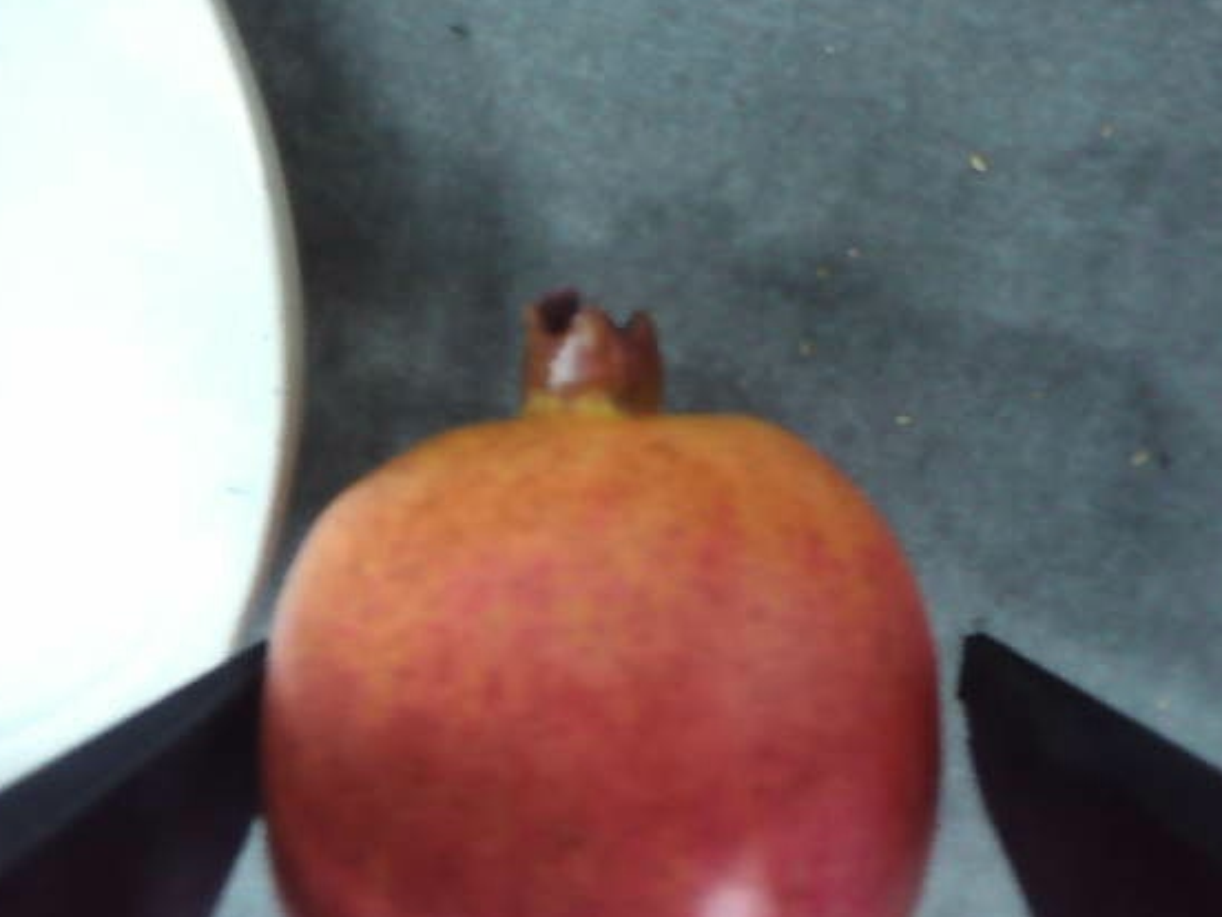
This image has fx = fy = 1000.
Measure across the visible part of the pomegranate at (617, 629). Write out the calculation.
Actual size ≈ 6.4 cm
Opposite edges: (273, 629), (928, 629)
Size in the image = 928 - 273 = 655 px
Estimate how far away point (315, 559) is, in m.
0.10
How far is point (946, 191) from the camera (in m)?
0.14
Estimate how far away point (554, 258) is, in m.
0.15
